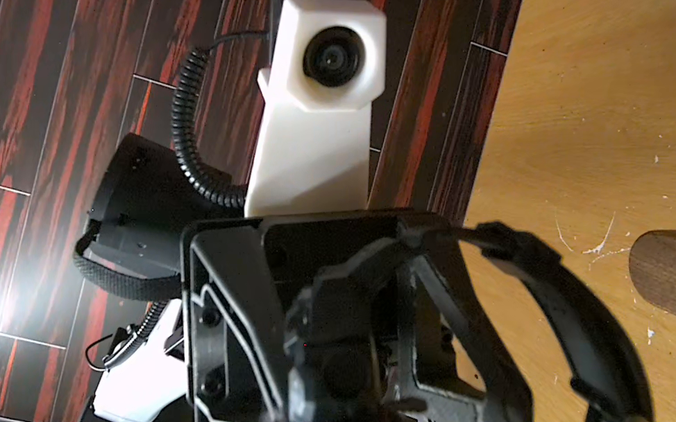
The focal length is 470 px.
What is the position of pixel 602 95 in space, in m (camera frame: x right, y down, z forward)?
(0.301, -0.125, 0.537)

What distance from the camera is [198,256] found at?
5.35 inches

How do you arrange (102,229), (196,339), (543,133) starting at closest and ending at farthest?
(196,339) < (102,229) < (543,133)

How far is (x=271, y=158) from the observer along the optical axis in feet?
0.569

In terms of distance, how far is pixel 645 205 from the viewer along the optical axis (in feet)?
1.464

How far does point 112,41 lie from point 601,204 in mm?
745

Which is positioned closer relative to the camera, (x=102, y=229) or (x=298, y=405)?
(x=298, y=405)

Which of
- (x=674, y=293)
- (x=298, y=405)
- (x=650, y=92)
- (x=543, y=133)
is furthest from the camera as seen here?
(x=543, y=133)

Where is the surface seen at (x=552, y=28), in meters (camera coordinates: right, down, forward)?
(0.310, -0.248, 0.672)

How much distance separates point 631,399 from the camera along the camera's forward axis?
0.103 metres

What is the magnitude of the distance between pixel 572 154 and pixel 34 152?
80.9 cm

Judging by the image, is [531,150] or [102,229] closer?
[102,229]

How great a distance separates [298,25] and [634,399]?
0.124 meters

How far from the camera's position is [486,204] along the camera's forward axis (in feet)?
2.445

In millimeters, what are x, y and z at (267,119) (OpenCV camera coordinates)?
(-26, -32, 168)

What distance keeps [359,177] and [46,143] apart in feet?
2.500

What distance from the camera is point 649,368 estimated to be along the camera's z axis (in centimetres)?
40.8

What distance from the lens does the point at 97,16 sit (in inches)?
29.02

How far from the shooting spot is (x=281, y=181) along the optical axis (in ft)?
0.579

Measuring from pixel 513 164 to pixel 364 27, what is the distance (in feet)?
1.973

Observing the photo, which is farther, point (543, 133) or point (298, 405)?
point (543, 133)

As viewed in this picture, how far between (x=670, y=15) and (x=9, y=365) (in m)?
1.050

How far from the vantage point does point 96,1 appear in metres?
0.734
